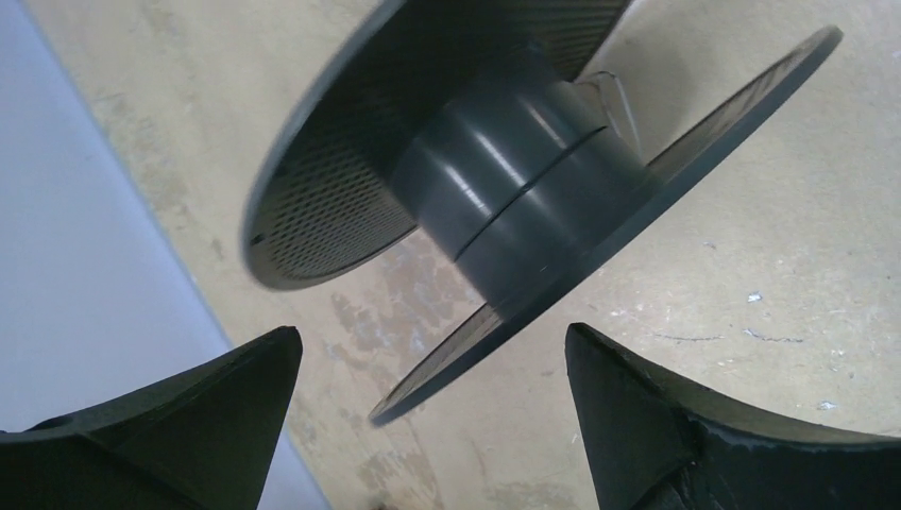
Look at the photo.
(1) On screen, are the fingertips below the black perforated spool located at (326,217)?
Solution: yes
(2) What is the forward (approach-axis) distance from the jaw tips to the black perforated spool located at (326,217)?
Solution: approx. 3.1 cm
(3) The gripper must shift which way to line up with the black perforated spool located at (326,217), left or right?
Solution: left
